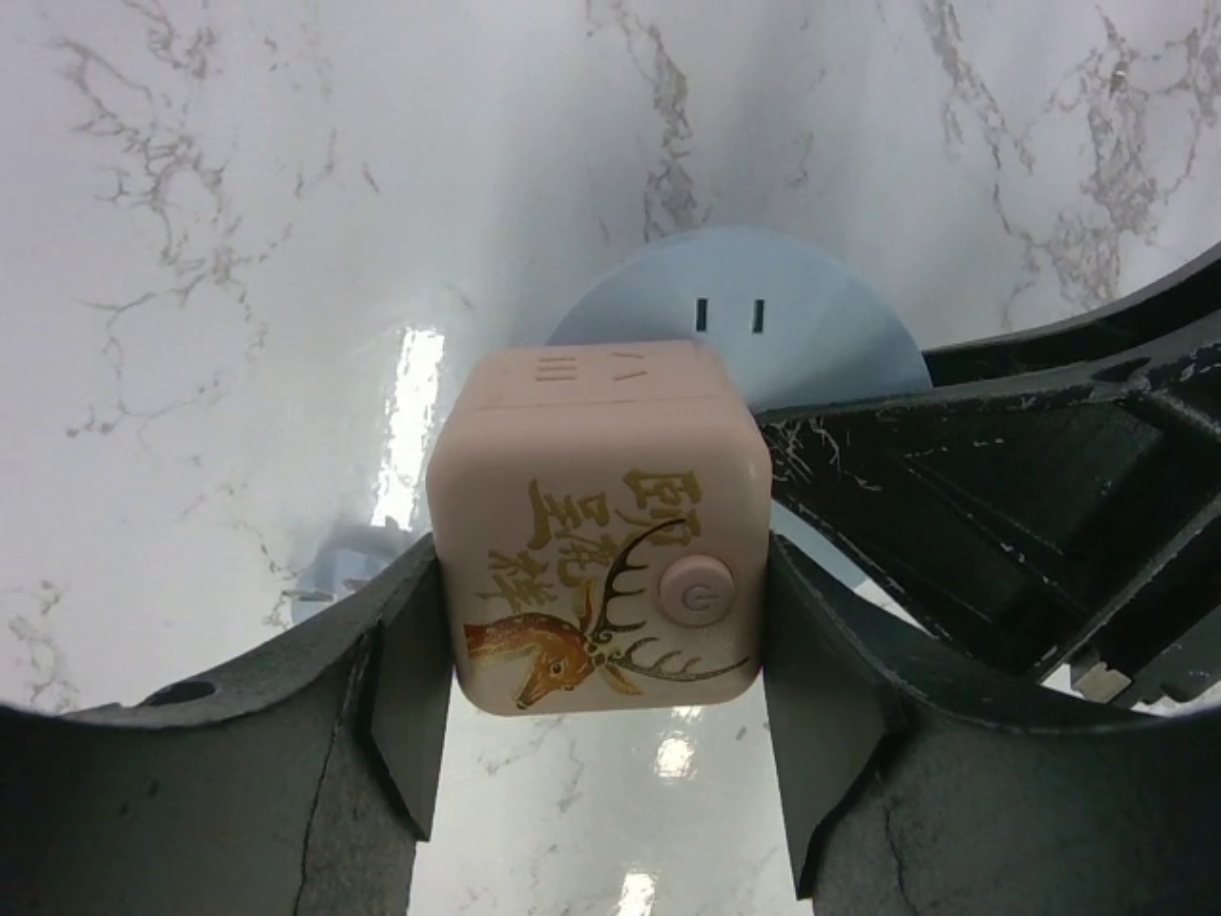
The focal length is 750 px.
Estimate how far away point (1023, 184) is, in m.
0.257
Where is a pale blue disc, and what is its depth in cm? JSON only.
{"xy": [811, 325], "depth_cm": 17.1}
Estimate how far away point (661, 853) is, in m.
0.290
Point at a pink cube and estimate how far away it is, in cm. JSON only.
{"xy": [607, 533], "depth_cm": 12.1}
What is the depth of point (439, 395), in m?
0.245
